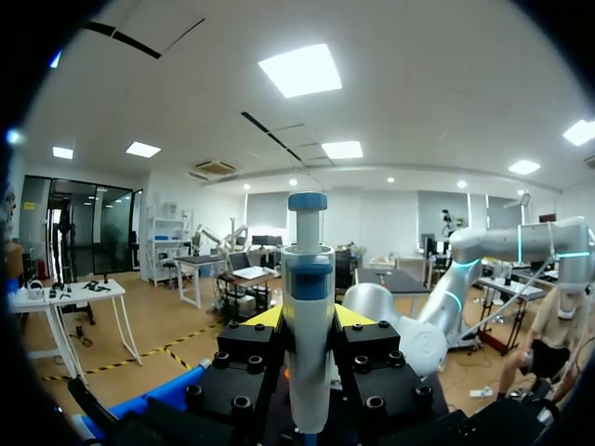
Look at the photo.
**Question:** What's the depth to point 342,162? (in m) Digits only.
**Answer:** 3.606

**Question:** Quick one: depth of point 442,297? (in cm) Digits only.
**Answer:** 36.8

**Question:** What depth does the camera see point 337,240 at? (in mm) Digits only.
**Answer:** 5337

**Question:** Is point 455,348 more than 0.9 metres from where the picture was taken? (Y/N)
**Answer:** Y

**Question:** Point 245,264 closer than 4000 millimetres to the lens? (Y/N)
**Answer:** Y

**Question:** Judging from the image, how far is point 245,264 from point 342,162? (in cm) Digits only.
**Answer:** 258.8

